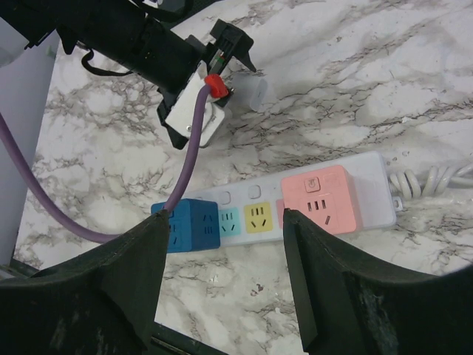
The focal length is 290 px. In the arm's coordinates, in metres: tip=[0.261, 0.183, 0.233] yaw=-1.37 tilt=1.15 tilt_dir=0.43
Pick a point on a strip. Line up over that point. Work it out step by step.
Strip: at (373, 178)
Where the gripper would land: (322, 231)
Offset right in the image ≈ 0.062 m
Offset up in the image ≈ 0.050 m
Image right, in the arm's axes = (cos(yaw), sin(yaw)) = (cos(-1.37), sin(-1.37)) = (0.199, -0.980)
Image up, in the arm's axes = (-sin(yaw), cos(yaw)) = (0.980, 0.199)
Move = offset right × image right + offset up × image up = 0.062 × (0.199, -0.980) + 0.050 × (0.980, 0.199) = (0.061, -0.051) m
New position = tip + move = (0.261, 0.183) + (0.061, -0.051) = (0.322, 0.132) m
Distance to move = √(0.061² + (-0.051)²) = 0.080 m
Already lined up (within 0.02 m)? 0.080 ≥ 0.02, so no
